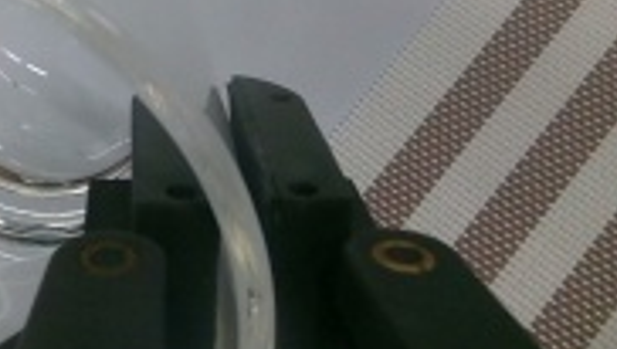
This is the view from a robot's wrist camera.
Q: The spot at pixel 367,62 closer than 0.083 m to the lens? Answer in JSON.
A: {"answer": false}
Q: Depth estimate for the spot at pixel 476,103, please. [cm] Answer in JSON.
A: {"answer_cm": 19.4}
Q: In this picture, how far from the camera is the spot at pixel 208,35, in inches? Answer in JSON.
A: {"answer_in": 7.7}
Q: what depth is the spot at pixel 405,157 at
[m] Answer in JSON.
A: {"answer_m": 0.191}
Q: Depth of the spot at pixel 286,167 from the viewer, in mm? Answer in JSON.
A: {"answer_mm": 88}
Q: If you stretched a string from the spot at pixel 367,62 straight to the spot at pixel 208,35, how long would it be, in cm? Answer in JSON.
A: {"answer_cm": 4.2}
